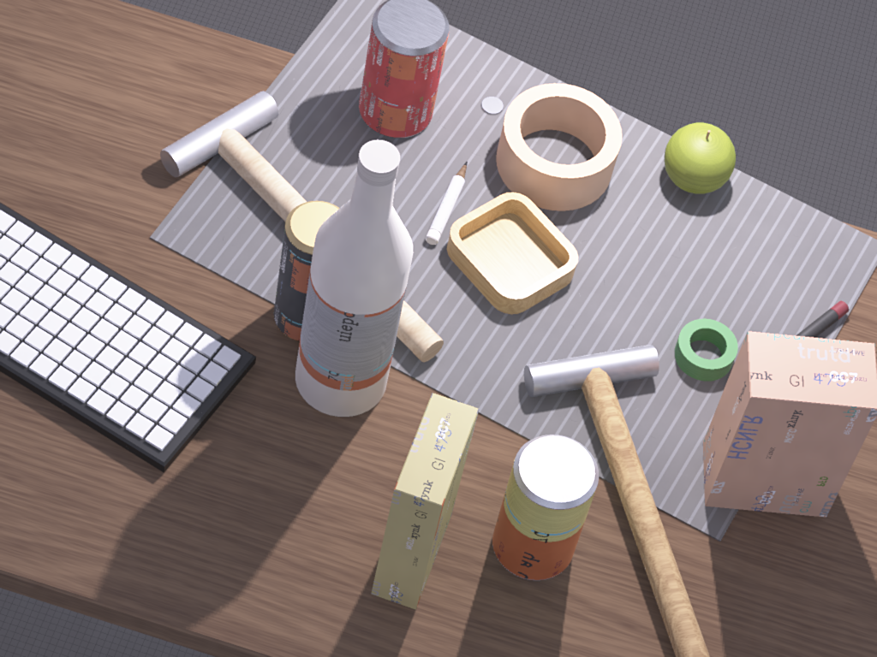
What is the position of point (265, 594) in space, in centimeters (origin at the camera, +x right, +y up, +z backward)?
(-13.5, -20.7, -203.6)

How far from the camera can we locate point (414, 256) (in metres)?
2.232

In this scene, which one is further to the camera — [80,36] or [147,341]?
[80,36]

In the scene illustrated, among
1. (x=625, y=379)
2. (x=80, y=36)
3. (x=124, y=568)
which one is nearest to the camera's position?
(x=124, y=568)

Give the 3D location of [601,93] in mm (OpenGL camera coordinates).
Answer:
(216, 312, -3462)

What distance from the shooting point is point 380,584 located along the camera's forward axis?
6.662ft

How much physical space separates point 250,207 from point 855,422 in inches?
22.07

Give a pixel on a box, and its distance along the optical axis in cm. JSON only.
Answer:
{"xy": [790, 423], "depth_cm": 202.0}

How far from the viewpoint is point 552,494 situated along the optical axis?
6.483ft

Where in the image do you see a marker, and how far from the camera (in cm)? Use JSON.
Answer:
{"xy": [446, 206], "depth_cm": 225.2}

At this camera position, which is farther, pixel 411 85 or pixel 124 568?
pixel 411 85

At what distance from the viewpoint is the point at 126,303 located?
2150 millimetres

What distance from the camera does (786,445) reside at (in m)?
2.046

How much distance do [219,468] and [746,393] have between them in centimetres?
42.6

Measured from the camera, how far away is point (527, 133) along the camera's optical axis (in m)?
2.319

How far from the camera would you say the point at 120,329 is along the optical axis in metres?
2.139

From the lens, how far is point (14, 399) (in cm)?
210.6

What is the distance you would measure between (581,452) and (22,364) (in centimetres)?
46.2

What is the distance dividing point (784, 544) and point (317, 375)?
403 millimetres
